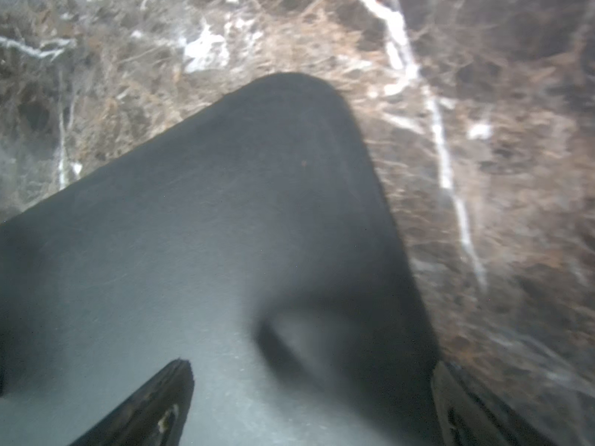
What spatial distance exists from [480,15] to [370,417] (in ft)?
0.527

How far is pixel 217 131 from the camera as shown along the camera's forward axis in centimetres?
13.6

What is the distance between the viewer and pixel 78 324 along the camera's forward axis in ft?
0.492

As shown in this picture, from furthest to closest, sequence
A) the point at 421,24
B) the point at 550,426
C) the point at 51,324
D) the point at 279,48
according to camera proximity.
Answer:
the point at 51,324, the point at 279,48, the point at 421,24, the point at 550,426

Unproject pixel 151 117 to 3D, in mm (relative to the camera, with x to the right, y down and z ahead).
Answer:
(-86, -58, 153)

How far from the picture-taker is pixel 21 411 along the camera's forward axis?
158 mm

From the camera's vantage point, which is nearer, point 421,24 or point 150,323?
point 421,24

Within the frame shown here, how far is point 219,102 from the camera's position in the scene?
0.455 ft

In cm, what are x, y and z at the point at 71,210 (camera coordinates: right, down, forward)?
(-14.0, -0.7, 16.3)

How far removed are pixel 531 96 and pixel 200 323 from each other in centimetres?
17.0

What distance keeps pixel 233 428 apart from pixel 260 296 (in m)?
0.057

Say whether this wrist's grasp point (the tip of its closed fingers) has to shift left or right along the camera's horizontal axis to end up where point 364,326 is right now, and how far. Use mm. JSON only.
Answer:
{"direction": "right", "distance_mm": 23}

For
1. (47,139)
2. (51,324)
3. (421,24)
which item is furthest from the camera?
(47,139)

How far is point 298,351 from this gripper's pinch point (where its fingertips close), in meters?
0.014

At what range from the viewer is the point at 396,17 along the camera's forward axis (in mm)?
113

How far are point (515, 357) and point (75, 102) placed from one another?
0.273m

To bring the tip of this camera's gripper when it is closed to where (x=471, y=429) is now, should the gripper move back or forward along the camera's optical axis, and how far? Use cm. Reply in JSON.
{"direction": "back", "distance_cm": 2.4}

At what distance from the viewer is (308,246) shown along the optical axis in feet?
0.367

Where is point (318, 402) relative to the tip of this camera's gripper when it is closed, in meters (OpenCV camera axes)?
(0.004, 0.018, 0.010)

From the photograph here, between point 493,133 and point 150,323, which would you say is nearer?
point 493,133

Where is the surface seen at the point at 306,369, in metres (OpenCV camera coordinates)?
(0.004, 0.059, 0.106)

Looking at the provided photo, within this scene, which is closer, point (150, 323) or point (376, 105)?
point (376, 105)

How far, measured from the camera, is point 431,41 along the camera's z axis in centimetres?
10.8

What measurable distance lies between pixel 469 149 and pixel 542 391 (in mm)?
87

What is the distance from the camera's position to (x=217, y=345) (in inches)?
4.74

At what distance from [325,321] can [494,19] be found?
13.7 centimetres

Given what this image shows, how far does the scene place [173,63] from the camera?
0.152 m
